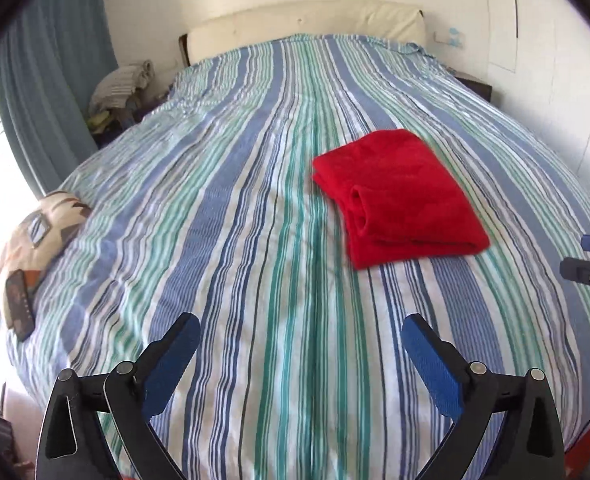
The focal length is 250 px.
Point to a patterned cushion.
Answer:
[60, 216]

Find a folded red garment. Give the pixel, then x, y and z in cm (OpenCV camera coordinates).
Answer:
[398,196], at (12.8, -5.5, 28.1)

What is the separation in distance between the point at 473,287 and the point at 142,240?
436mm

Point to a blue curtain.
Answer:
(51, 68)

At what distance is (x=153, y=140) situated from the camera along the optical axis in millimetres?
676

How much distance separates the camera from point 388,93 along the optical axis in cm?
68.4

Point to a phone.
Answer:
(20, 303)

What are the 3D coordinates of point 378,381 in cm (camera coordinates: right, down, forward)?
(6.7, 11.5, 16.7)

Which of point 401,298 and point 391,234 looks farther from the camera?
point 391,234

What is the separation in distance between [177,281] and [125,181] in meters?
0.397

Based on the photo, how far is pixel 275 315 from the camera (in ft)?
0.723

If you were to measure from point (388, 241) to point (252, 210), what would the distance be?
0.179m

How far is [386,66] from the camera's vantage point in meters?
0.939

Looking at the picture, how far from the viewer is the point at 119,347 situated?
8.09 inches

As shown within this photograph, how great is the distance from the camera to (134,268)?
11.21 inches

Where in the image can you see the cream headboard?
(302, 24)

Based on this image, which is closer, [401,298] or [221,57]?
[401,298]

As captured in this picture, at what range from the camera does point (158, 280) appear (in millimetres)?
263

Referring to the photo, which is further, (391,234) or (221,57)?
(221,57)

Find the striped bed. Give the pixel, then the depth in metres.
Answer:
(243,219), 0.316 metres

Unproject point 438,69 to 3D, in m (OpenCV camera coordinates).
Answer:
(0.810, -0.975, 0.963)

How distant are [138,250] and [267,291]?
0.714 feet

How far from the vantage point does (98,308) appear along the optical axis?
24.3cm
